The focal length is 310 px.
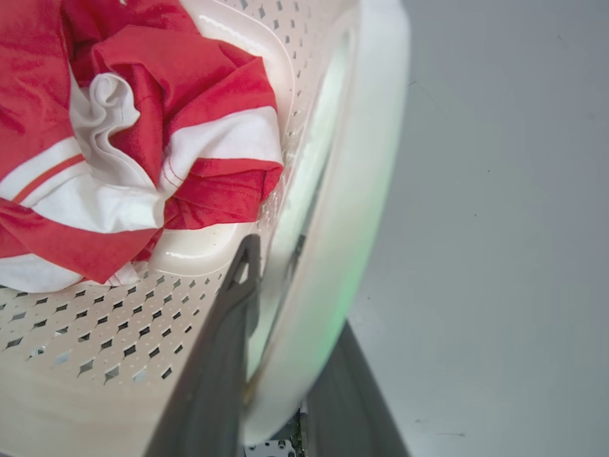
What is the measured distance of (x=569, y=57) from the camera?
1.354 ft

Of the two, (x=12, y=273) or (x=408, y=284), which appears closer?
(x=12, y=273)

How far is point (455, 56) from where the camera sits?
0.405 metres

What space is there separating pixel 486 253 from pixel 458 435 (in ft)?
0.806

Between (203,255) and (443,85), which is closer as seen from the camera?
(203,255)

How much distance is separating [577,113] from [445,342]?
0.339 m

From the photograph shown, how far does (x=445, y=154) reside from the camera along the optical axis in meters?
0.413

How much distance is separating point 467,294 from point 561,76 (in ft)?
0.986

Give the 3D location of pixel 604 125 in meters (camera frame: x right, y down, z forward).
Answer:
(0.387, -0.133, 0.428)

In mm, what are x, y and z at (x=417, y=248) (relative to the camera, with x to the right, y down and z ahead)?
(141, 25, 412)

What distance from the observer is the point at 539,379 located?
438 mm

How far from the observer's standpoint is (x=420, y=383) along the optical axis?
421 millimetres

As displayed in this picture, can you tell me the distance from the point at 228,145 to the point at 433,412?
0.431m

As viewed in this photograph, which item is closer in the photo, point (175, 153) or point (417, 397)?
point (175, 153)

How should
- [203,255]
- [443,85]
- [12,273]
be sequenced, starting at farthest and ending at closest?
[443,85]
[203,255]
[12,273]

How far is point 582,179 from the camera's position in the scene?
43.1 centimetres

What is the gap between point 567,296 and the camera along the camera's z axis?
43.2 centimetres

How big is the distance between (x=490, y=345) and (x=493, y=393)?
66 mm

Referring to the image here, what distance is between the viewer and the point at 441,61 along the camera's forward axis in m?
0.404

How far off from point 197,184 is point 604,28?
0.542 metres

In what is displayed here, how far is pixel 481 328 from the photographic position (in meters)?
0.427

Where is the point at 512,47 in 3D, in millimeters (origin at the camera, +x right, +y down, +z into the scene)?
(259, -226, 407)

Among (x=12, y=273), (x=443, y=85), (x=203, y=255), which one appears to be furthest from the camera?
(x=443, y=85)
